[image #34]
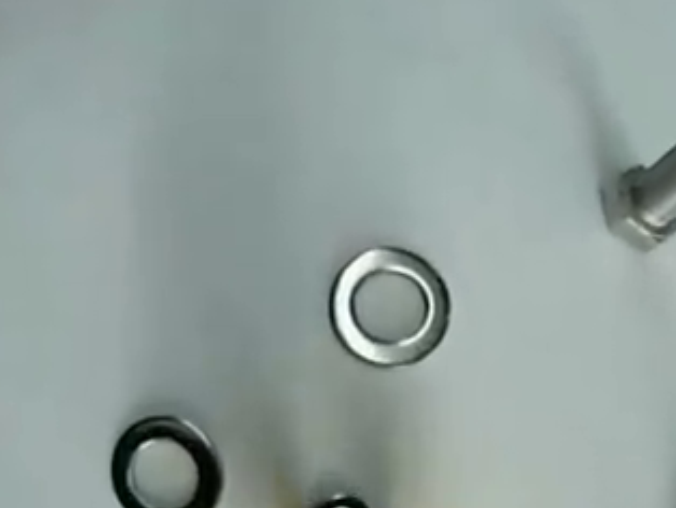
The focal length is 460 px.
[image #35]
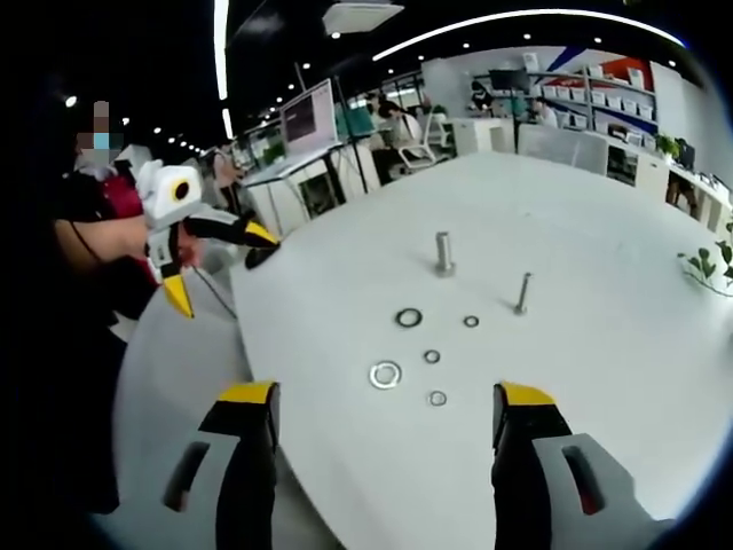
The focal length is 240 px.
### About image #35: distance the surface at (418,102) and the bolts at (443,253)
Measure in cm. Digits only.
432.2

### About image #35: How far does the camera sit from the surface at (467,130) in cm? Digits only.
244.8

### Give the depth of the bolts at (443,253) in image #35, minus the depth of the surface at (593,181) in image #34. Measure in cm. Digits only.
17.8

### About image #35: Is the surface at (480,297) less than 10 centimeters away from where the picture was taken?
no

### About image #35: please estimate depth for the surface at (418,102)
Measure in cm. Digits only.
334.0

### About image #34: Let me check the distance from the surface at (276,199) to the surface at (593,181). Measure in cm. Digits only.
11.2

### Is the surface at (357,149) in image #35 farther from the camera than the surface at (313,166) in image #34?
yes

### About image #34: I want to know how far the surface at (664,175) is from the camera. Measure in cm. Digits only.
11.7

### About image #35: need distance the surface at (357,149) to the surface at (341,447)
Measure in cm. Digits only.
221.9

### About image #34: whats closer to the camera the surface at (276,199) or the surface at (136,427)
surface at (136,427)

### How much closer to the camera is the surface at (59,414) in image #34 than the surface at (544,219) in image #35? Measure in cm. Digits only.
29.0

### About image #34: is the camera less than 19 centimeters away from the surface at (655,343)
yes

